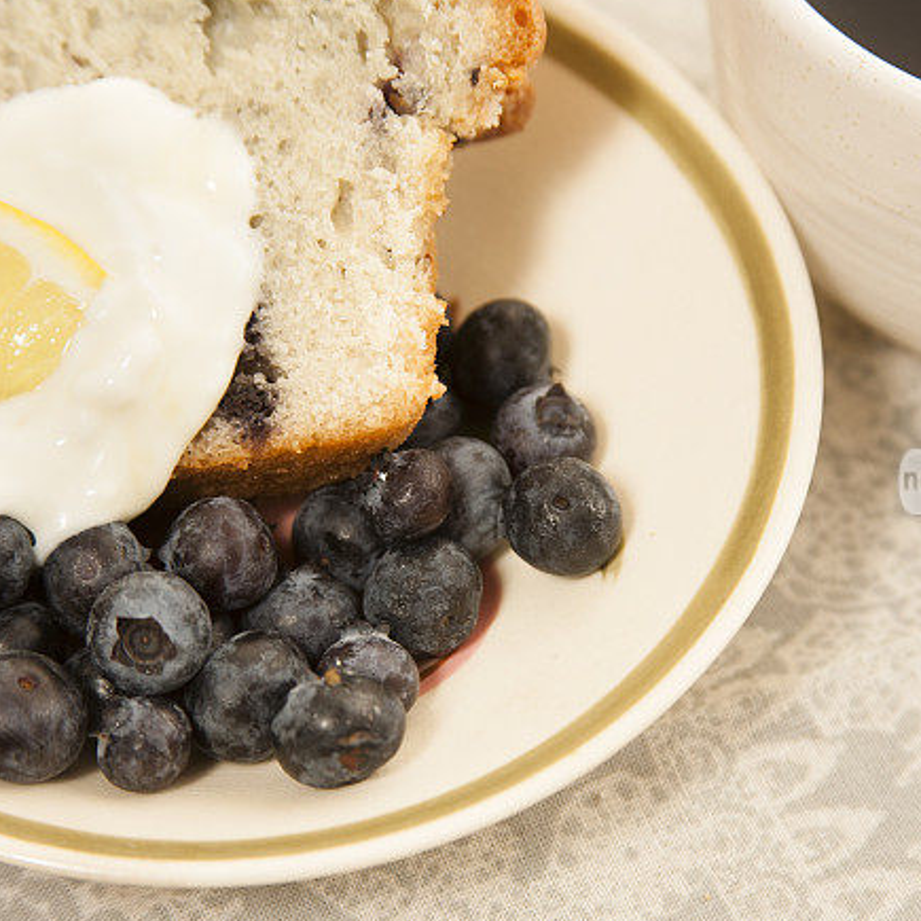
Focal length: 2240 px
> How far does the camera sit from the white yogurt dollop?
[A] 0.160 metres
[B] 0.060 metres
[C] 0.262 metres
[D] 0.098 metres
C
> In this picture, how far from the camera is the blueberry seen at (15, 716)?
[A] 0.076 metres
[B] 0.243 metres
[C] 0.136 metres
B
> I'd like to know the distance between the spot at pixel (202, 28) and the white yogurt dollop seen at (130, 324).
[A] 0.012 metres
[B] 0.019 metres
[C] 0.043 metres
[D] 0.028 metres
C
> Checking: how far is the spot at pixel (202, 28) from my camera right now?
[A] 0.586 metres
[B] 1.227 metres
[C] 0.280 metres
C
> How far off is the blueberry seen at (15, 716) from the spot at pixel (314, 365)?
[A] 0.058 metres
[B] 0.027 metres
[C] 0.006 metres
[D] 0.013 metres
A
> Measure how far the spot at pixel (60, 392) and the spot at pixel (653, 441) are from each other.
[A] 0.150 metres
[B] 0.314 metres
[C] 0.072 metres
C
